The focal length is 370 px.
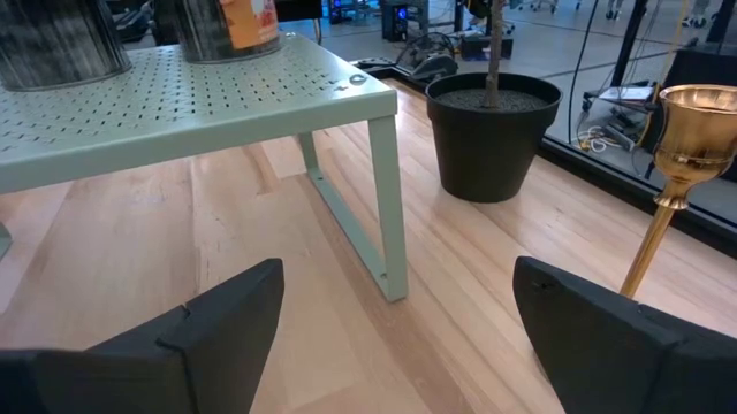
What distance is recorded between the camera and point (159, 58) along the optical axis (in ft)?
0.932

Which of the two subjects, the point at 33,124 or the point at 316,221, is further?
the point at 316,221

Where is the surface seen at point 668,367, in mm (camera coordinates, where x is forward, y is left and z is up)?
(60, -49, -25)

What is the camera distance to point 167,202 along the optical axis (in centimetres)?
40.3

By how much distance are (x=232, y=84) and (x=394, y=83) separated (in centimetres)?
56.1

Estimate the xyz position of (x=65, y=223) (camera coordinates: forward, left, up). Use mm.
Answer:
(380, 309, -14)

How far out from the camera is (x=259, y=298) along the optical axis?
0.087m

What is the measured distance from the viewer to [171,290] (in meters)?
0.290

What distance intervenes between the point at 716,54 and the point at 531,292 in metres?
2.244

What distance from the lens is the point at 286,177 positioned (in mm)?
434

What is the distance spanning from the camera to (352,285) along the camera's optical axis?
0.283 metres

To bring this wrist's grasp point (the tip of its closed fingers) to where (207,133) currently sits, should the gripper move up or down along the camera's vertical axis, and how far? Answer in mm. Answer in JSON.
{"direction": "up", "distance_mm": 51}

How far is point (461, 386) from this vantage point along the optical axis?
0.211m

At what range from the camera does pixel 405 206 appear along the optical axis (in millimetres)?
366

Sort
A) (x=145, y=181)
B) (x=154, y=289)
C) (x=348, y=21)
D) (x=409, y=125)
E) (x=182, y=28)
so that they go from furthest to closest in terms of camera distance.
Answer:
1. (x=348, y=21)
2. (x=409, y=125)
3. (x=145, y=181)
4. (x=154, y=289)
5. (x=182, y=28)

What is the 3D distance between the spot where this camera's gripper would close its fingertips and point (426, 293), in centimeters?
17.1

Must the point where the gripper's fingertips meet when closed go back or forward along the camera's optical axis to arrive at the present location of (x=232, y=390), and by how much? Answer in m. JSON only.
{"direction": "back", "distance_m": 0.035}

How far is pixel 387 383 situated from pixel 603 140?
284.5 cm

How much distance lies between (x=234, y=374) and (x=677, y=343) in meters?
0.080

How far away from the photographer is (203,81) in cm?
21.8

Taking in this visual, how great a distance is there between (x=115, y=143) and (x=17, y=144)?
44 millimetres

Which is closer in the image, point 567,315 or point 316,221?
point 567,315

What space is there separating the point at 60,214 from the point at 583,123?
10.179 ft

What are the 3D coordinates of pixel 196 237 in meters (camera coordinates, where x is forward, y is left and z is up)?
(0.348, 0.158, -0.026)

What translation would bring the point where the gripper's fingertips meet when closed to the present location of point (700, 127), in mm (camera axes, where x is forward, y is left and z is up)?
(19, -106, 47)

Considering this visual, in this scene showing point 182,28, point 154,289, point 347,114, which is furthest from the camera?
point 154,289

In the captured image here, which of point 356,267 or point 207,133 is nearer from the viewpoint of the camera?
point 207,133
